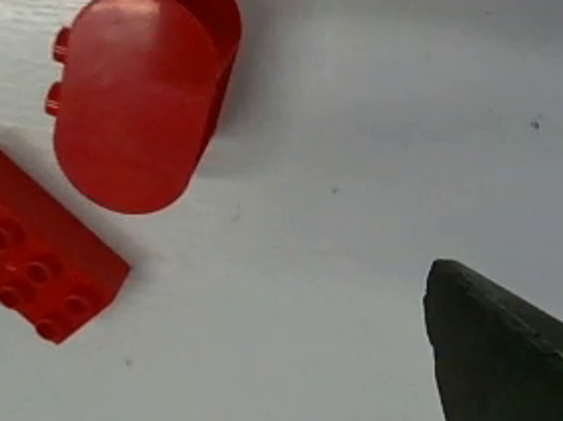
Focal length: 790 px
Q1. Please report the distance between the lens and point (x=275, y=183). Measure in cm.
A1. About 23.7 centimeters.

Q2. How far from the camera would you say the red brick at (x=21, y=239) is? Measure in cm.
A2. About 24.0 centimeters.

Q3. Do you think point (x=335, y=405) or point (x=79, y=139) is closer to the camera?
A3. Point (x=79, y=139).

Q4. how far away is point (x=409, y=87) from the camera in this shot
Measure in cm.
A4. About 21.5 centimeters.

